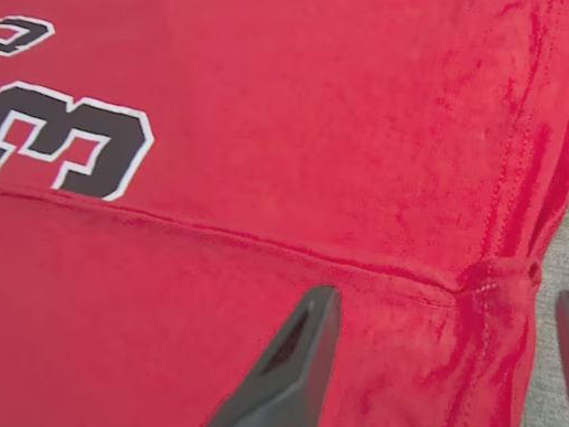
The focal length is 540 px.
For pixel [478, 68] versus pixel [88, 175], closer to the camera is pixel [478, 68].
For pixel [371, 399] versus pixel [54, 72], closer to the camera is pixel [371, 399].
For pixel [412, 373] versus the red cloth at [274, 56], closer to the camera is pixel [412, 373].
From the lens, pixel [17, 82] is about 9.5 in away.
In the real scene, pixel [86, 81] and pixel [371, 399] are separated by 6.4 in, point to point.
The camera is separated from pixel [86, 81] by 9.1 in.
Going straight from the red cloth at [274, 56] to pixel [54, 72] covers 3.4 in.
